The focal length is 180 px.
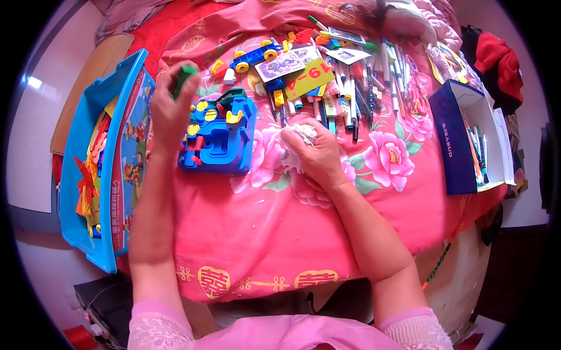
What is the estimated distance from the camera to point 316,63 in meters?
0.293

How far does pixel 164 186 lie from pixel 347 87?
0.356 m

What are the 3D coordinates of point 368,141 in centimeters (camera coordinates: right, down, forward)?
(15.9, -5.1, 29.5)

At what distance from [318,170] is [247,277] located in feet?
0.685

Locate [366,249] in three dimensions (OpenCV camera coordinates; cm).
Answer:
(13.2, 12.3, 23.2)

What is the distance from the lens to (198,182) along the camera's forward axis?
296mm

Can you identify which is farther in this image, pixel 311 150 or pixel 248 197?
pixel 248 197

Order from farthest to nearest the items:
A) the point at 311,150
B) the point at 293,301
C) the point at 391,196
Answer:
the point at 293,301 > the point at 391,196 > the point at 311,150

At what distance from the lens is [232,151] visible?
0.251m

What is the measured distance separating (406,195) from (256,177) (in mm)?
278

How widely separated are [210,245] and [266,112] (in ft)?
0.855

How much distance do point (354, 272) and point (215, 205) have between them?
0.277 metres

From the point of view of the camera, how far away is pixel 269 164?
30.0 cm

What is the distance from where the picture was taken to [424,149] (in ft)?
0.936

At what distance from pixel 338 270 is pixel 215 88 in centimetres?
42.7

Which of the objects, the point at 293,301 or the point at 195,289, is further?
the point at 293,301

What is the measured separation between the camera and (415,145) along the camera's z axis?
290 millimetres

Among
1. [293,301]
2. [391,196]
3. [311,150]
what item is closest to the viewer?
[311,150]

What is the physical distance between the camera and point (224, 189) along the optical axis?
0.292 m

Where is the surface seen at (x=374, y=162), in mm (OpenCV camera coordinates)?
(167, -13, 287)

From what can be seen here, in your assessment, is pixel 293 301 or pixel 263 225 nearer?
pixel 263 225

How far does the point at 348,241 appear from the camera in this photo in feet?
0.879

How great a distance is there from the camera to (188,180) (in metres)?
0.296
